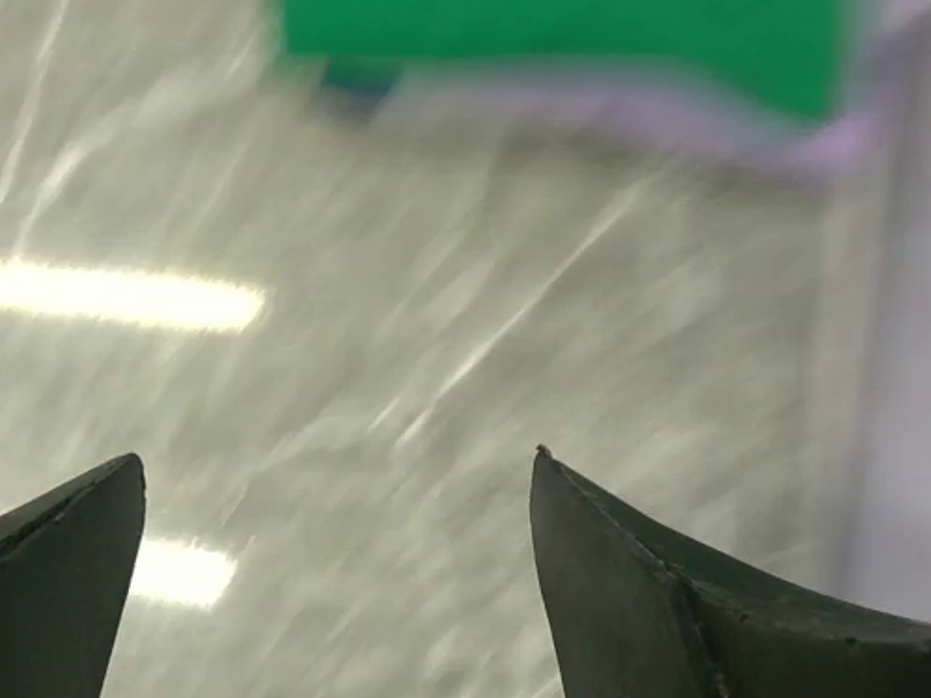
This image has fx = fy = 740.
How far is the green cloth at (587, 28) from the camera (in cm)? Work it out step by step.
Real span ~ 21.6 cm
Opposite edges: (284, 28), (849, 28)
Span in pixels = 849 - 284 = 565 px
Distance = focal length * real span / span in pixels = 740 * 21.6 / 565 = 28.3 cm
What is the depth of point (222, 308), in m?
0.354
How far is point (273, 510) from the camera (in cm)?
35.1
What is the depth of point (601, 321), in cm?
33.3
